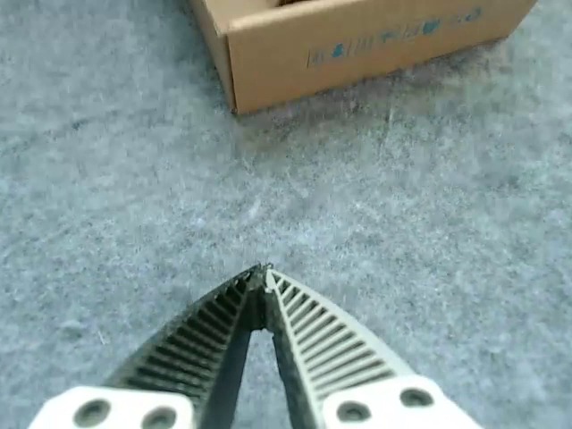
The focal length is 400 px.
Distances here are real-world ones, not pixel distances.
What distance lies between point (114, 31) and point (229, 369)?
18.5cm

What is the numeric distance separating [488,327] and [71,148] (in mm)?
189

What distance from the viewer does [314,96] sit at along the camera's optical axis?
19.1 cm

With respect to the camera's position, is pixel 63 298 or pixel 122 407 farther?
pixel 63 298

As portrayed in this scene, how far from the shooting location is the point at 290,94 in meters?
0.184

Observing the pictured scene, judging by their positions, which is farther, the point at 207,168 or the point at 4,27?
the point at 4,27

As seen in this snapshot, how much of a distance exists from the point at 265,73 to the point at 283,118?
2.8 cm

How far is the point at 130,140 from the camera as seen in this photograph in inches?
7.15

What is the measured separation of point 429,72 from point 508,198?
7.1 centimetres

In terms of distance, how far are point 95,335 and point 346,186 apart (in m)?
0.116

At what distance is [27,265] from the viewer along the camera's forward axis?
0.531 ft

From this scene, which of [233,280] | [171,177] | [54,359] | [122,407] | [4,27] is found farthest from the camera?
[4,27]

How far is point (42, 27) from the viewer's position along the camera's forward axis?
0.671 feet

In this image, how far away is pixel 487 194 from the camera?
17.5cm

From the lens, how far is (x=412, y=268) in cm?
16.3

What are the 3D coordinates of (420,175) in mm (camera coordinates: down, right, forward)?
(-17, 59, 178)

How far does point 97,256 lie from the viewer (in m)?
0.163

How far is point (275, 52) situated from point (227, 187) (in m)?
0.058

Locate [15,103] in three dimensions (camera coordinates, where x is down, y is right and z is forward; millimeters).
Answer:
(-52, -126, 188)

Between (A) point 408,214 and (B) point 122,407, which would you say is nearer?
(B) point 122,407

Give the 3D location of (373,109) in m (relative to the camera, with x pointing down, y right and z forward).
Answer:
(-0.049, 0.041, 0.190)

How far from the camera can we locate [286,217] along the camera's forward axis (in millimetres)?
170

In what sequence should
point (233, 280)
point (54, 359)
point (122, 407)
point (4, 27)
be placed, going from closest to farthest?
point (122, 407)
point (233, 280)
point (54, 359)
point (4, 27)
